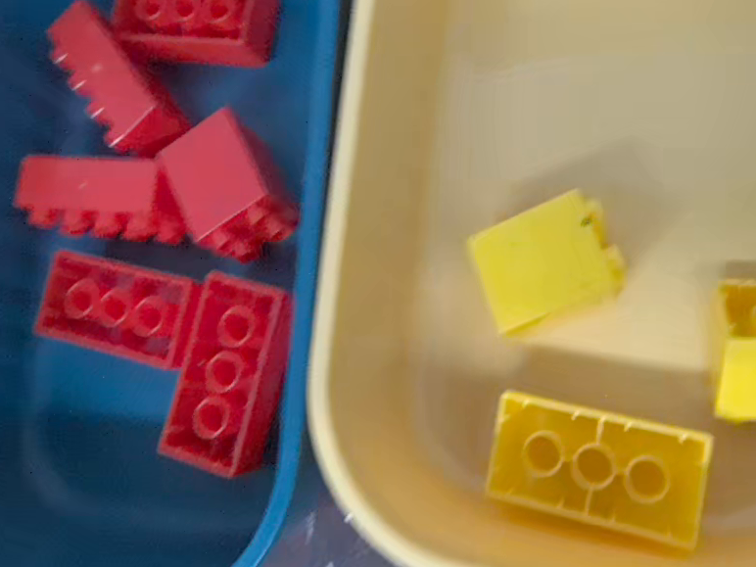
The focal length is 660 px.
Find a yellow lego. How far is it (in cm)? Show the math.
Position in the image: (590, 465)
Edges: (493, 447), (703, 493)
Size in the image = sqrt((703 - 493)^2 + (493 - 447)^2) = 215 px
Actual size: about 6.5 cm
Distance = focal length * actual size / size in the image = 660 * 6.5 / 215 = 20.0 cm
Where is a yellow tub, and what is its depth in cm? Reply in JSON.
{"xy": [675, 5], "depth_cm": 24.3}
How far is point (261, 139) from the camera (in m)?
0.276
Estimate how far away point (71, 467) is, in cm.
27.5
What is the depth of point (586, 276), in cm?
20.7
